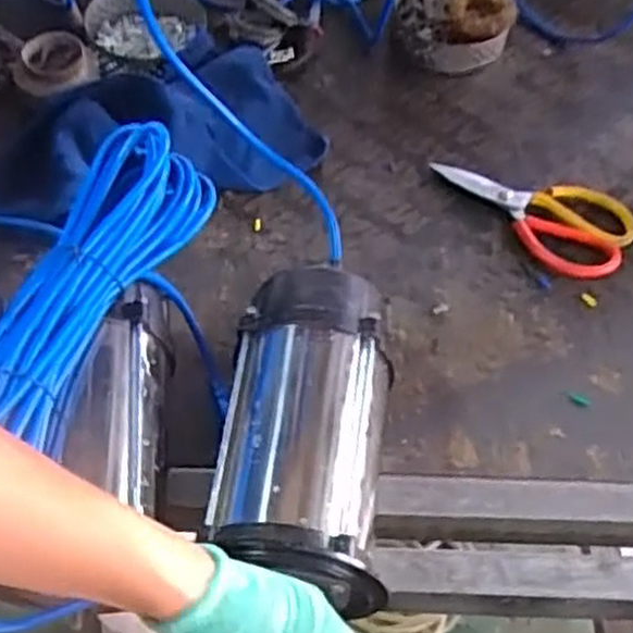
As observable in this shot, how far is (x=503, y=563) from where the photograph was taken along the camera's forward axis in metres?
0.638

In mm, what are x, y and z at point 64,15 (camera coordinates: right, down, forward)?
(-293, -335, 988)

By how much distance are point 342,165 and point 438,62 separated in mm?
189

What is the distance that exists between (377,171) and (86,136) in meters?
0.304

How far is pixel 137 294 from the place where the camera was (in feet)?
2.043

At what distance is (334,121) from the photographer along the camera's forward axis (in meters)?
0.930

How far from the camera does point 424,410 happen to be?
728 mm

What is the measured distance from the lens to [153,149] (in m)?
0.628

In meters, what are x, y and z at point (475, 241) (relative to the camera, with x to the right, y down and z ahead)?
(0.150, -0.065, 0.845)

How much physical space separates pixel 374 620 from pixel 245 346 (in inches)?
33.85

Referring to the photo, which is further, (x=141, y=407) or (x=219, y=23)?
(x=219, y=23)

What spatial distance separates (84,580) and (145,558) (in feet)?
0.113

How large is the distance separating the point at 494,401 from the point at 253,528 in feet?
0.991

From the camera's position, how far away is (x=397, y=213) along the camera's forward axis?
0.869 m

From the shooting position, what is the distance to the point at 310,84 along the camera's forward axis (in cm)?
102.3

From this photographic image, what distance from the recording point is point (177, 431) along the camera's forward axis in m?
0.684

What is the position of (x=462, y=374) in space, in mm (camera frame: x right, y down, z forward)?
(127, 57, 754)

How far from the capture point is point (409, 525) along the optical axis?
0.682m

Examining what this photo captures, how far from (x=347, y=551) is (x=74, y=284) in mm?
263
